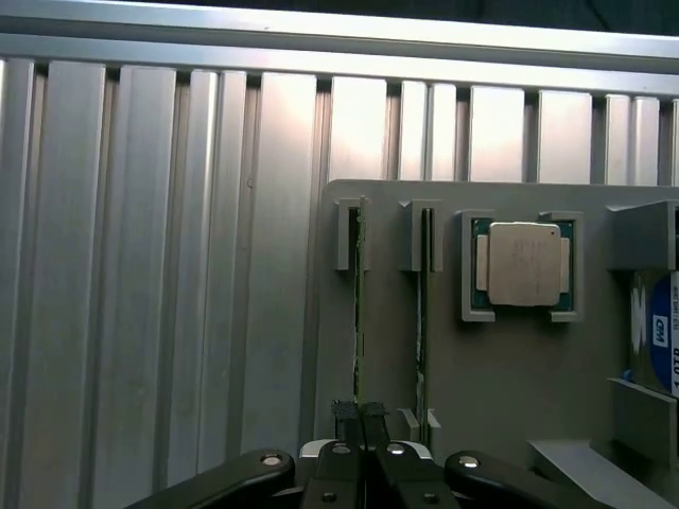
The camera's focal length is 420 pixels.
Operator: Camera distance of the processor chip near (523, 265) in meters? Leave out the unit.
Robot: 0.214
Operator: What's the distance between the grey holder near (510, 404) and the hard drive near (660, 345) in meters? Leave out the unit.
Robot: 0.077
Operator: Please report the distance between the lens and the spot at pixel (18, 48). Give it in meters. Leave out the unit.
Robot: 0.231
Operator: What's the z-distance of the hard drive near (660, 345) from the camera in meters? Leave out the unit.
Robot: 0.202
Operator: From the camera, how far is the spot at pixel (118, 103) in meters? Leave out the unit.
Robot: 0.235
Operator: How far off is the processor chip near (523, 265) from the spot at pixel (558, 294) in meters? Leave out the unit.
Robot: 0.024
